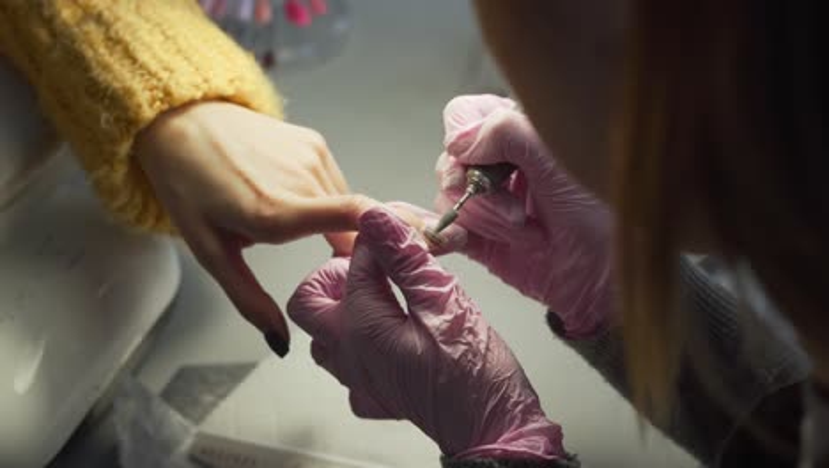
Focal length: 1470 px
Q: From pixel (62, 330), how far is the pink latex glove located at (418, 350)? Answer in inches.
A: About 8.2 in, straight-line.
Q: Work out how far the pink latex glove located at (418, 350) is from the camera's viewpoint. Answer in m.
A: Estimated at 0.708 m.
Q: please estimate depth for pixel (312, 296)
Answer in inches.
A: 29.1 in from the camera.
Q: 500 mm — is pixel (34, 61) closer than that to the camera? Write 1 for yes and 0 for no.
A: 0
